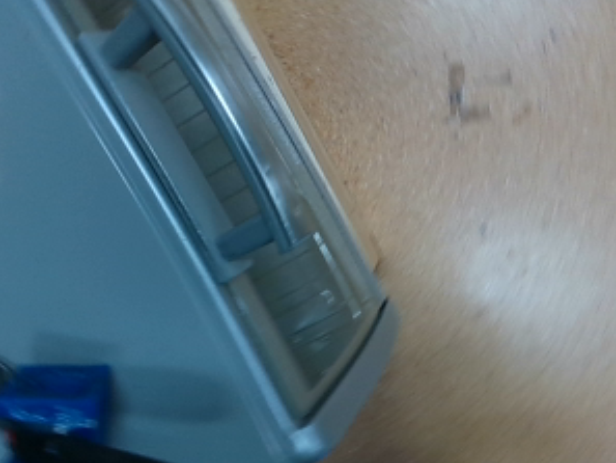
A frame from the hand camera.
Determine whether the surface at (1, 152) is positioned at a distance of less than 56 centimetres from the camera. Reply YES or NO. YES
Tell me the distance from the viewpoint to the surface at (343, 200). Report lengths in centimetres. 47.7 centimetres or so.
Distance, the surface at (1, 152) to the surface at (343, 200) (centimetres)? Somewhere around 24.8 centimetres.
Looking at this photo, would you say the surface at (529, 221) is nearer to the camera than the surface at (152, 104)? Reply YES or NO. NO
